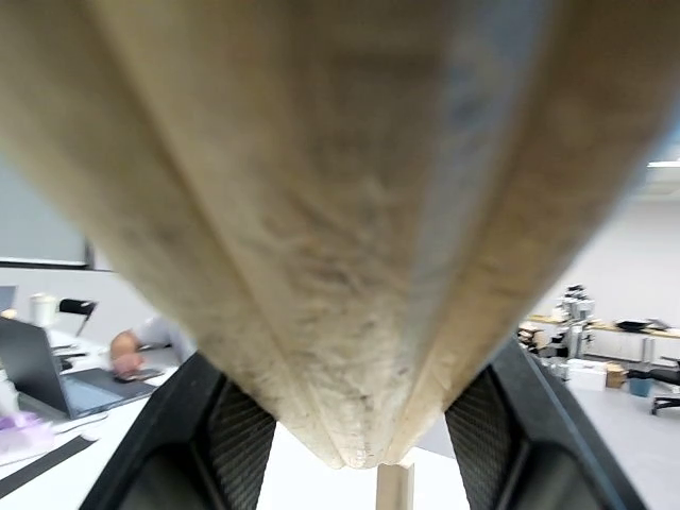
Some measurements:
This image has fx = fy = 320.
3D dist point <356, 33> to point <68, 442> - 94.1 centimeters
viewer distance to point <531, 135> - 3.7 centimeters
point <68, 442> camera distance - 66.6 centimeters
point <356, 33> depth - 3.2 centimeters
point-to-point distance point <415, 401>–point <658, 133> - 5.8 centimeters
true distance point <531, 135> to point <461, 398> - 5.4 centimeters
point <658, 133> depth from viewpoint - 3.7 centimeters
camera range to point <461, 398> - 7.0 centimeters
